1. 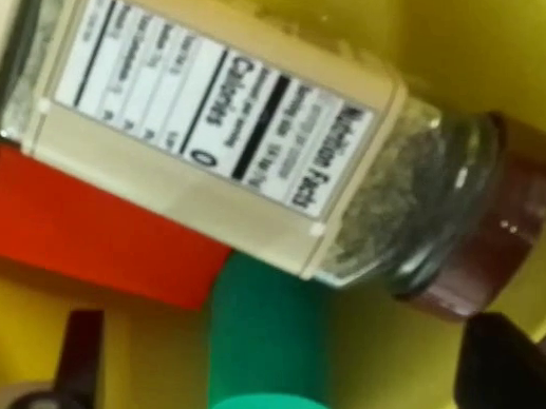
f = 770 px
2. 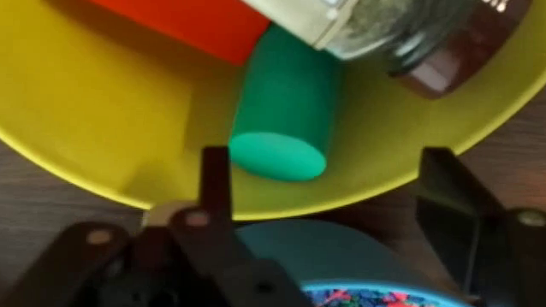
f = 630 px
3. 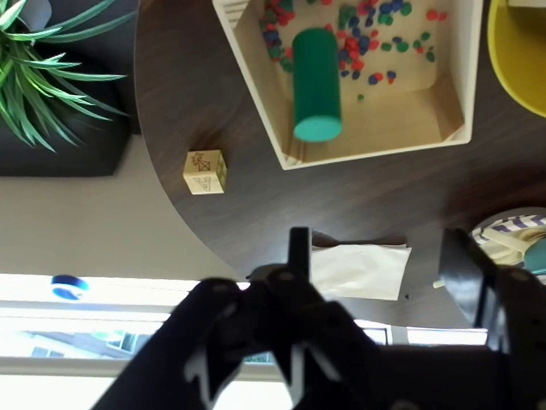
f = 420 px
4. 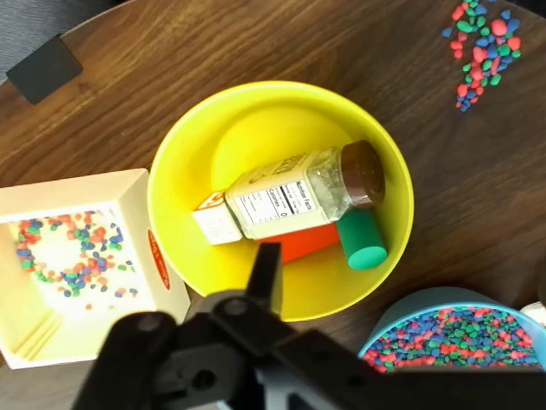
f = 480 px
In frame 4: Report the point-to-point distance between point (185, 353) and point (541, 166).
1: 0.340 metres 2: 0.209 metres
1: 0.340 metres
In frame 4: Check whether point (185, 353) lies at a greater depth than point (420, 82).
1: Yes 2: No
2: No
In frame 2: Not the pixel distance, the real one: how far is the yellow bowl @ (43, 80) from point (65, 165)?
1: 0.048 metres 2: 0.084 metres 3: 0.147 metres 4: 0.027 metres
4: 0.027 metres
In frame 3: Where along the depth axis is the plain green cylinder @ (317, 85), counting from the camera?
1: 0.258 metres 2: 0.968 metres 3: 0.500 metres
1: 0.258 metres
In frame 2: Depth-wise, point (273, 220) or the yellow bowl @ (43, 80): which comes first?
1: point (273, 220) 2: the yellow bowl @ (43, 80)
2: the yellow bowl @ (43, 80)
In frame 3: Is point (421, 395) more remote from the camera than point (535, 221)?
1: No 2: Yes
1: No
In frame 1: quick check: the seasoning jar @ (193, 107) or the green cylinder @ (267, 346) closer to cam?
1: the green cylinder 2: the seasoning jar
2: the seasoning jar
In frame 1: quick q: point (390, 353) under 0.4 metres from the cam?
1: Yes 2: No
1: Yes
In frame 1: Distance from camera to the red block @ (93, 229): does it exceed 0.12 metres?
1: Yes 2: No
1: Yes
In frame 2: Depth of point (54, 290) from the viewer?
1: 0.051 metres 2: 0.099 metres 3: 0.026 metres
2: 0.099 metres
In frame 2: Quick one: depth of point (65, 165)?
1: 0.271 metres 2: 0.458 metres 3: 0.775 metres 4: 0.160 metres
4: 0.160 metres
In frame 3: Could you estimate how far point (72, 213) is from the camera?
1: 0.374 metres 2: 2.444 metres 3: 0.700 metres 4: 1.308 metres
4: 1.308 metres
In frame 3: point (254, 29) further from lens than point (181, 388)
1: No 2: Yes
2: Yes
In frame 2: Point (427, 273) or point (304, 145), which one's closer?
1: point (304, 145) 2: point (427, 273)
1: point (304, 145)
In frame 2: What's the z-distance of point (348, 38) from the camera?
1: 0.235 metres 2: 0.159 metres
2: 0.159 metres
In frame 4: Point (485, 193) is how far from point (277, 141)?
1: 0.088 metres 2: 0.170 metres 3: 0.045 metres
2: 0.170 metres
